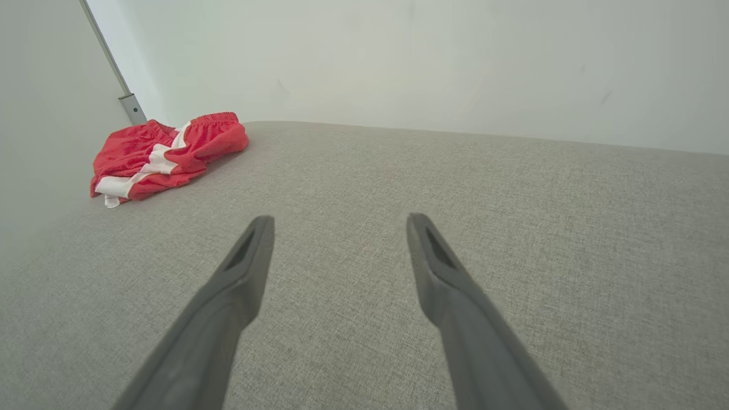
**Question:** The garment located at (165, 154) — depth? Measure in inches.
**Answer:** Roughly 14.5 in.

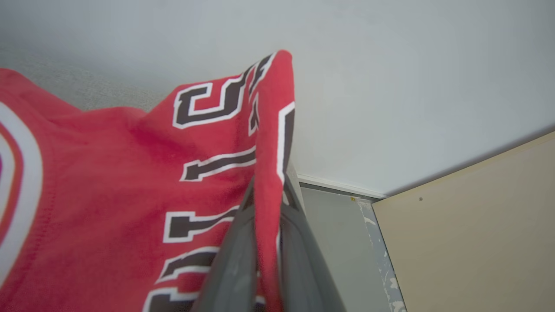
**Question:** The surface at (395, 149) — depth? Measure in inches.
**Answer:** Roughly 21.7 in.

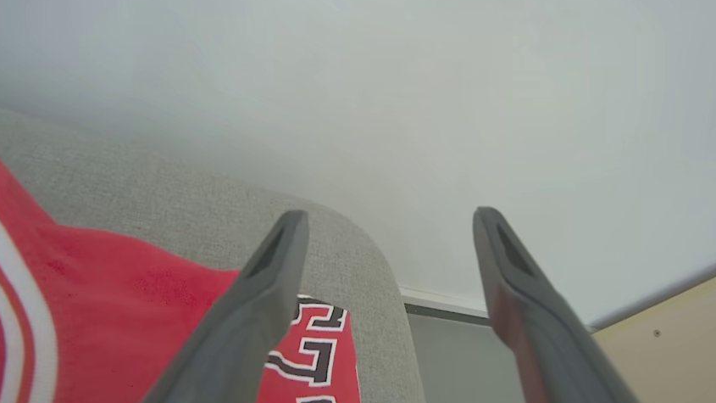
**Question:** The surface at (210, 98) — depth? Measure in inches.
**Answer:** Roughly 14.2 in.

